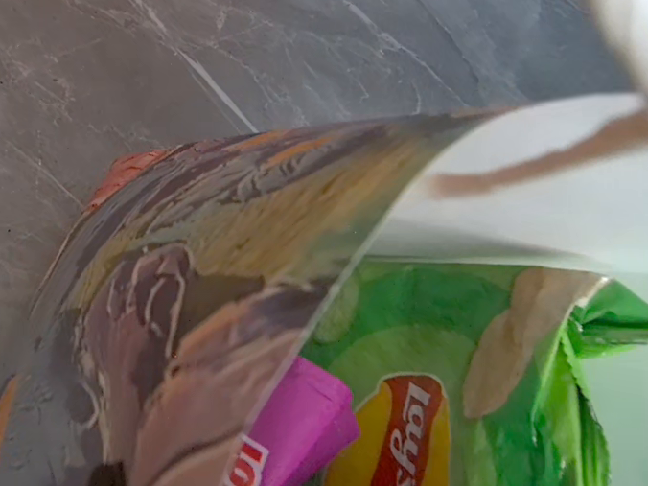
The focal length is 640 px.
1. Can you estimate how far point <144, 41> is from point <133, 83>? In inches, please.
roughly 1.2 in
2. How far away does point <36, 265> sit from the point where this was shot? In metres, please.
roughly 0.337 m
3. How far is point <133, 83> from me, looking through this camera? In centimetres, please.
roughly 39.0 cm
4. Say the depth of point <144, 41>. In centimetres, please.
roughly 40.1 cm
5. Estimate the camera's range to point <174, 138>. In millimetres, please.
roughly 392 mm
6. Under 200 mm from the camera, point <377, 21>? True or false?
false
